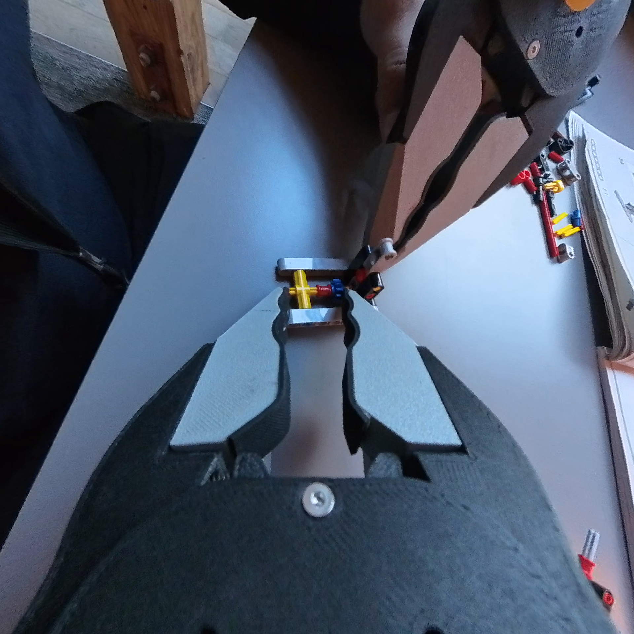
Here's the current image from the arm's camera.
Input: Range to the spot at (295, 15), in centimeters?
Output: 19 cm
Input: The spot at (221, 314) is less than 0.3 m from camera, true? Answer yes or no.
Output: yes
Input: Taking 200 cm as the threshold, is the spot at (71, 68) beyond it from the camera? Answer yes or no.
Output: no
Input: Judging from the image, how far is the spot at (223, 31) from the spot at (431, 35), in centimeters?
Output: 146 cm
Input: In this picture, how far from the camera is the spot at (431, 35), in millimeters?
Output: 102 mm
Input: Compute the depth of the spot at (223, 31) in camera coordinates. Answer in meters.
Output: 1.06 m
